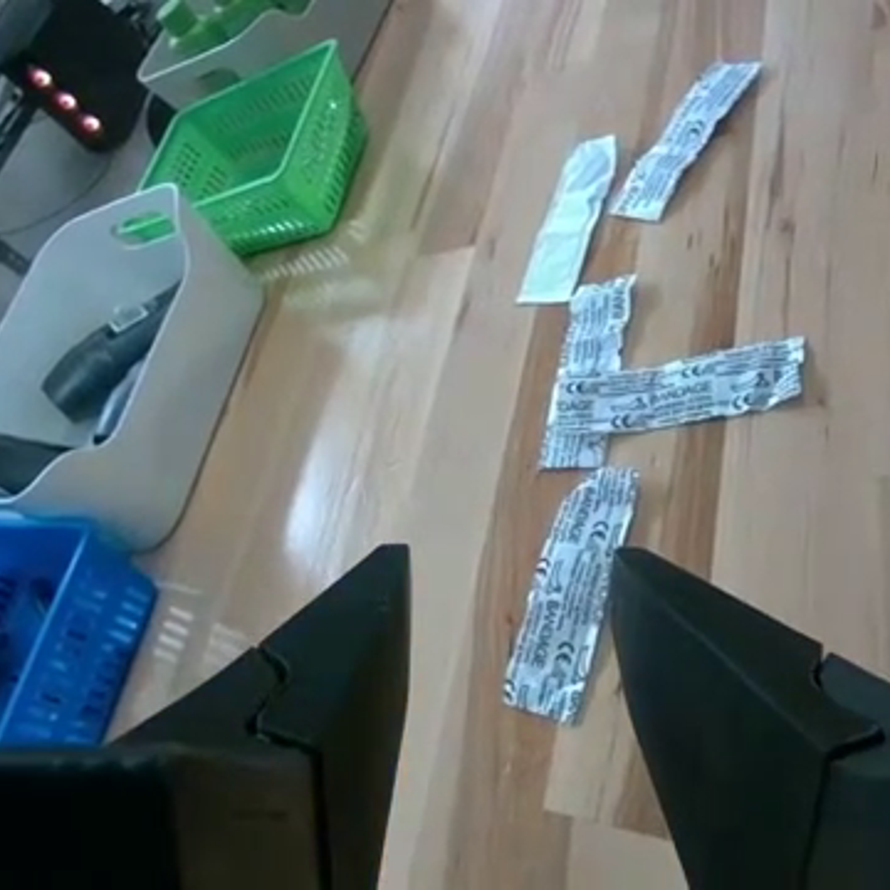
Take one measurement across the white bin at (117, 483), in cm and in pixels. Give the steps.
Physical size ≈ 17.9 cm
Edge pixels: (38, 513), (199, 218)
Size in pixels = sqrt((199 - 38)^2 + (513 - 218)^2) = 336 px
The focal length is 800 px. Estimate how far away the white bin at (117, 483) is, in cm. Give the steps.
Depth = focal length * physical size / size in pixels = 800 * 17.9 / 336 = 42.6 cm
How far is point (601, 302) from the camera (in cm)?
33.2
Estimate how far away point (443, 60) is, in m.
0.507
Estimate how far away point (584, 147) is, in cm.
38.5
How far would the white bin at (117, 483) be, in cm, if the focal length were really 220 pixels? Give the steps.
Depth = focal length * physical size / size in pixels = 220 * 17.9 / 336 = 11.7 cm
